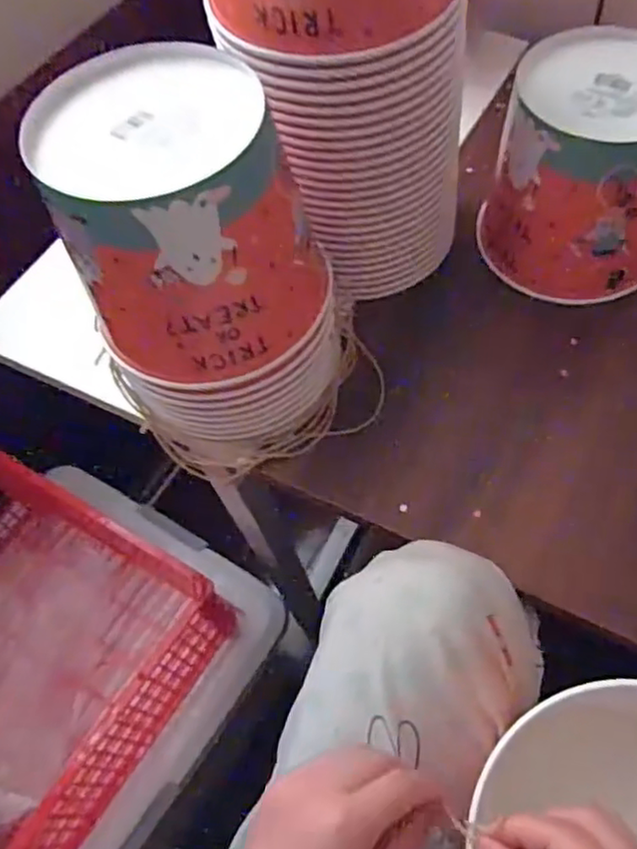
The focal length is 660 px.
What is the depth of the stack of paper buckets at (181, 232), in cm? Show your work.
Opposite edges: (124, 46), (298, 449)
Physical size ≈ 29.4 cm
Size in pixels = √((298 - 124)² + (449 - 46)²) = 439 px
Distance = focal length · physical size / size in pixels = 660 · 29.4 / 439 = 44.2 cm
